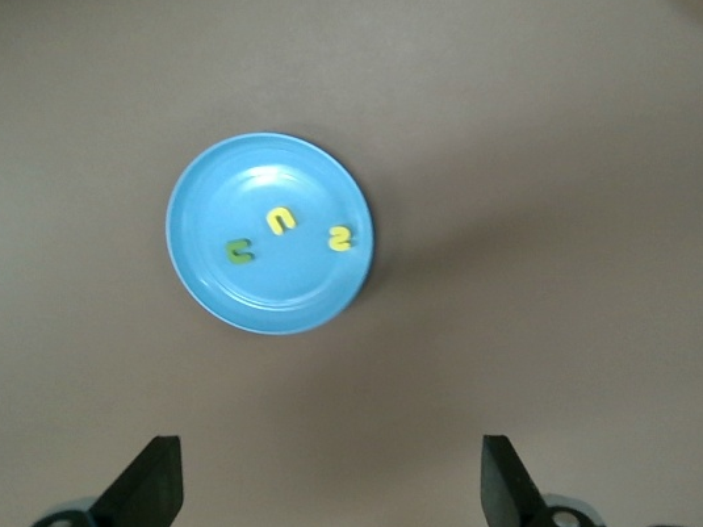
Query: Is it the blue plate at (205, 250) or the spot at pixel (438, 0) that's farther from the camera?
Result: The blue plate at (205, 250).
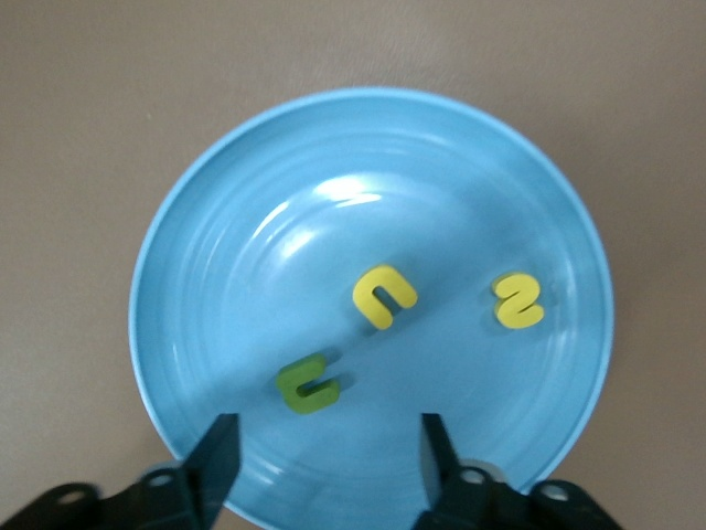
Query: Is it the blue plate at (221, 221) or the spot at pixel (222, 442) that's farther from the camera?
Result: The blue plate at (221, 221).
